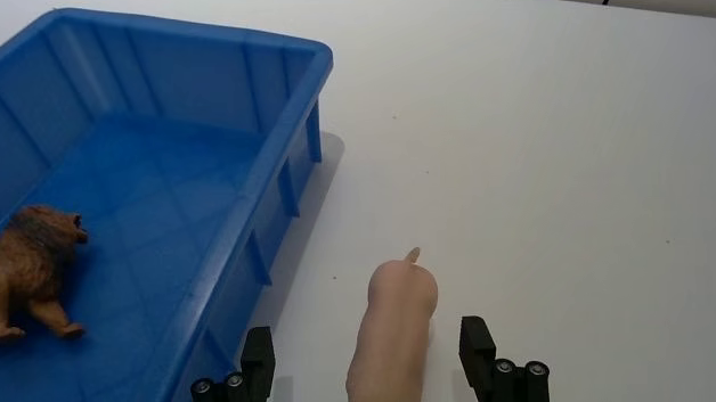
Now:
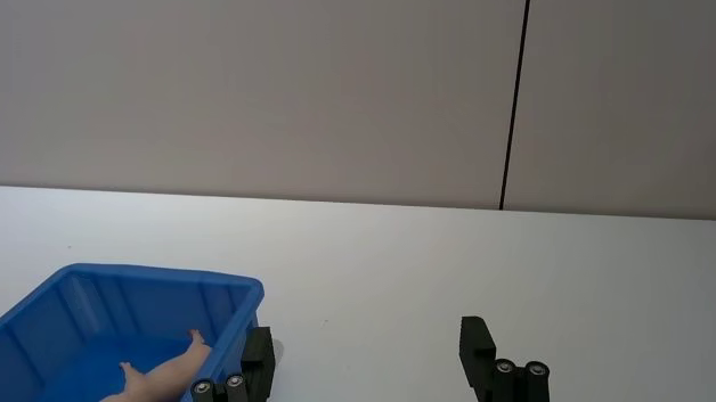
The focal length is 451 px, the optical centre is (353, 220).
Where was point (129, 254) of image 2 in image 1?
hidden
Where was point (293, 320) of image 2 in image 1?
[352, 115]
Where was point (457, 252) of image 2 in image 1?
[553, 52]
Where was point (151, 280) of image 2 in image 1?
[174, 37]
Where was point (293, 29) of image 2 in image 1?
out of view
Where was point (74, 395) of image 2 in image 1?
[88, 180]
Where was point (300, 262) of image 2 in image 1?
[354, 48]
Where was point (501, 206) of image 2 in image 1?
[606, 0]
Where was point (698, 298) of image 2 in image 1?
out of view
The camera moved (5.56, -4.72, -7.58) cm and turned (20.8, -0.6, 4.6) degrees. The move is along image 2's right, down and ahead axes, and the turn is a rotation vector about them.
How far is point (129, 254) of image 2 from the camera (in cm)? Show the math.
Match in image 1: hidden, so can't triangulate
Depth: about 50.9 cm
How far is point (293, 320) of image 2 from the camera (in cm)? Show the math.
Match in image 1: (352, 115)
Lens distortion: small
With the camera's turn undone = (352, 115) rotated by (-20.8, 0.6, -4.6) degrees = (355, 281)
Disparity in x = 355 - 293 = 62 px
Pixels from centre = 355 - 353 = 2 px
Depth = (focal length * move right - pixels from centre * move ahead) / disparity = (451 * 5.56 - 2 * (-7.58)) / 62 = (2507.56 - (-15.16)) / 62 = 2522.72 / 62 = 40.7 cm
